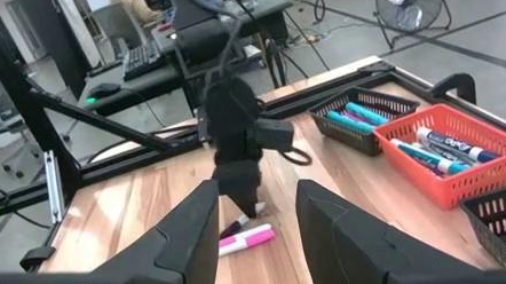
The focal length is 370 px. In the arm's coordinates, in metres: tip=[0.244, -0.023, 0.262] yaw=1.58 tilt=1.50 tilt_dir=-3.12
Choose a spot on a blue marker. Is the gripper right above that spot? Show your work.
Blue marker: pixel (448, 166)
Spot straight below the gripper: below the image
Gap right in the image ≈ 0.212 m
Gap up in the image ≈ 0.305 m
Image right, in the arm's axes = (cos(yaw), sin(yaw)) = (cos(1.58), sin(1.58)) = (-0.009, 1.000)
Image up, in the arm's axes = (-sin(yaw), cos(yaw)) = (-1.000, -0.009)
Move = gap right × image right + gap up × image up = 0.212 × (-0.009, 1.000) + 0.305 × (-1.000, -0.009) = (-0.307, 0.209) m
Target = tip + move = (0.244, -0.023) + (-0.307, 0.209) = (-0.063, 0.186) m
Length of the move = √((-0.307)² + 0.209²) = 0.371 m
Lined up (within 0.02 m)? 0.371 ≥ 0.02, so no
